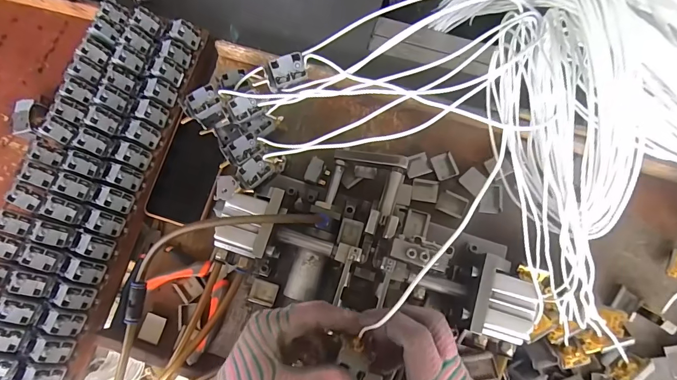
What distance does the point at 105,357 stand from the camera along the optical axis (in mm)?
1070

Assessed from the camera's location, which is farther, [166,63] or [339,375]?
[166,63]

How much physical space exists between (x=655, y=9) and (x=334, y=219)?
317mm

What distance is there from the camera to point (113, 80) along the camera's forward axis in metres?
0.45

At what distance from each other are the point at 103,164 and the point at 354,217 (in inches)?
12.14

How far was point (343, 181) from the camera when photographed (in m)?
0.47

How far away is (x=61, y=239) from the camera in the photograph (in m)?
0.41

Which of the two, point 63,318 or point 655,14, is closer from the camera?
point 655,14

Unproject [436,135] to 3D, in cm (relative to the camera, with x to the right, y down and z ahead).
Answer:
(12.2, -6.8, 47.9)

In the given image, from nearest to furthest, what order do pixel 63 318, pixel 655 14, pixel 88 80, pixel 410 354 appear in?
pixel 410 354
pixel 655 14
pixel 63 318
pixel 88 80

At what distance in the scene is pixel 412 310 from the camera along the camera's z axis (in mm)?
269

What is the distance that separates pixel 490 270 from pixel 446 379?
14.2 centimetres

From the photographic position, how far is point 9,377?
38.0 cm

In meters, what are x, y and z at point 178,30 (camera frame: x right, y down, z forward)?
(-0.199, -0.199, 0.471)

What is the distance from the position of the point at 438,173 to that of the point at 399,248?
142 mm

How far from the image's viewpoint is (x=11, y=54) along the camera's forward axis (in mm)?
550

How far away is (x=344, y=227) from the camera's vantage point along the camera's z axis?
43.8 cm

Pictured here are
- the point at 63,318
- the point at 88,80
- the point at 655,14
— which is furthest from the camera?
the point at 88,80

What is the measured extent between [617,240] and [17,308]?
670mm

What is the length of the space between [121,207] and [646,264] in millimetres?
614

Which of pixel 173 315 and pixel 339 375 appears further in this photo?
pixel 173 315

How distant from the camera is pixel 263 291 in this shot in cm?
43.6

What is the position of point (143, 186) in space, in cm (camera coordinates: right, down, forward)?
(-23.6, -0.4, 45.1)
